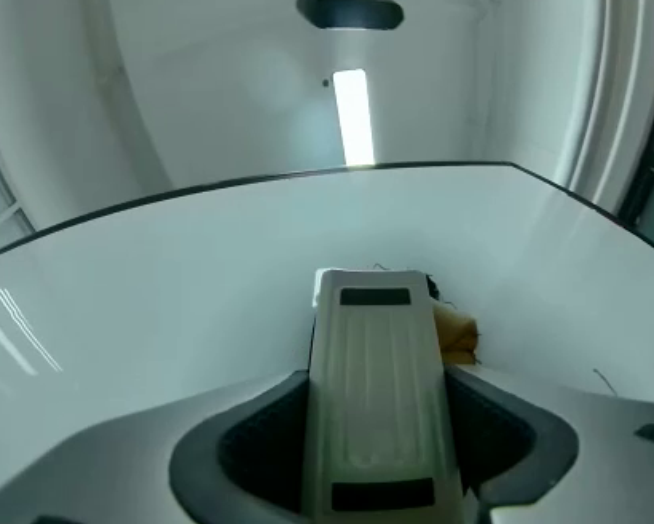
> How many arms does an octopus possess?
Eight arms.
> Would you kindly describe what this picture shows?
The picture shows a pale gripper with dark side pieces over a glossy white surface, a tan and brownish-yellow object partly hidden behind it, and a white ceiling with a bright light above.
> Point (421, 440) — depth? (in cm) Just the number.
7.1
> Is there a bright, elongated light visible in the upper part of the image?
Yes, there is.
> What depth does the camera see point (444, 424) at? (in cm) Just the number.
7.1
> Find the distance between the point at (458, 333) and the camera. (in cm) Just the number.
9.8
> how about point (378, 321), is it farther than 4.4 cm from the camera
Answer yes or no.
Yes
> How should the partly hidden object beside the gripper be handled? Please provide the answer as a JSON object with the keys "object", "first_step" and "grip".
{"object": "tan and brownish-yellow object", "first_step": "move the camera to obtain a clearer view", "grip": "gentle, as its material is uncertain"}
